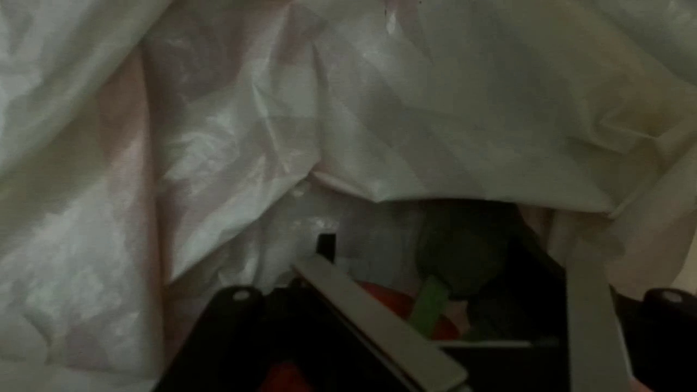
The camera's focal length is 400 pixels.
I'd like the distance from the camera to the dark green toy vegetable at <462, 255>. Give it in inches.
6.6 in

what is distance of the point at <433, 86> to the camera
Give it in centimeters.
16.9 cm

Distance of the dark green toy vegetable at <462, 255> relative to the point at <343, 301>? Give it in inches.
3.2 in

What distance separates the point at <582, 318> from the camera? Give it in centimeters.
9.6 cm

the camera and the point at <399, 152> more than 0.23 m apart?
No

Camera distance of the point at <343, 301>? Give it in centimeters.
10.4 cm

